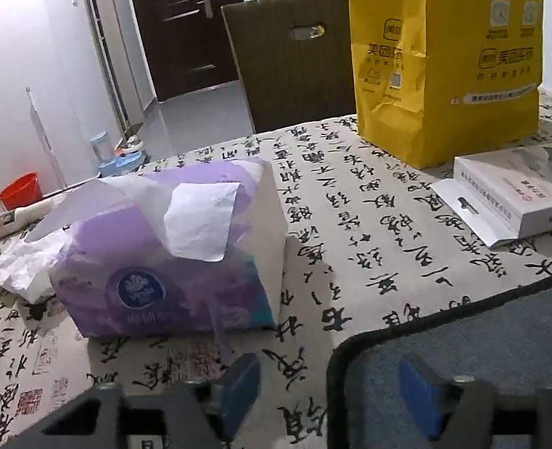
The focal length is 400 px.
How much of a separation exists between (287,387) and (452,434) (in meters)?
0.130

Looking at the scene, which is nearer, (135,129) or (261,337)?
(261,337)

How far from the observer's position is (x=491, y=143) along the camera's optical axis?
1.103 ft

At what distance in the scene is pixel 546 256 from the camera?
0.217m

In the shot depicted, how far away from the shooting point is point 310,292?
23.9 centimetres

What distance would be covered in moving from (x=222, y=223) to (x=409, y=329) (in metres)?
0.105

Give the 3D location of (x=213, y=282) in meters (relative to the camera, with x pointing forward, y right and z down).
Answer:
(0.198, -0.031, 0.028)

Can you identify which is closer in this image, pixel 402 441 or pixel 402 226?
pixel 402 441

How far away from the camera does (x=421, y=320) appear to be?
189mm

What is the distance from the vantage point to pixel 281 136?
0.474 meters

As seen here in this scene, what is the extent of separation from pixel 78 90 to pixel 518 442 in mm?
2877

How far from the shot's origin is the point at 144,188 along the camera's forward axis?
198 mm

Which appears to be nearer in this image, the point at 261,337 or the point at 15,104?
the point at 261,337

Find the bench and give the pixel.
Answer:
(387, 238)

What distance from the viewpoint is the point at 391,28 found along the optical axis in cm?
31.8

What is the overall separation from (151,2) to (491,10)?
4399 mm

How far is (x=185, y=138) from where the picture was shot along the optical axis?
9.713 feet

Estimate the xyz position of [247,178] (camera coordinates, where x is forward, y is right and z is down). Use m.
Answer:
(0.233, -0.017, -0.027)
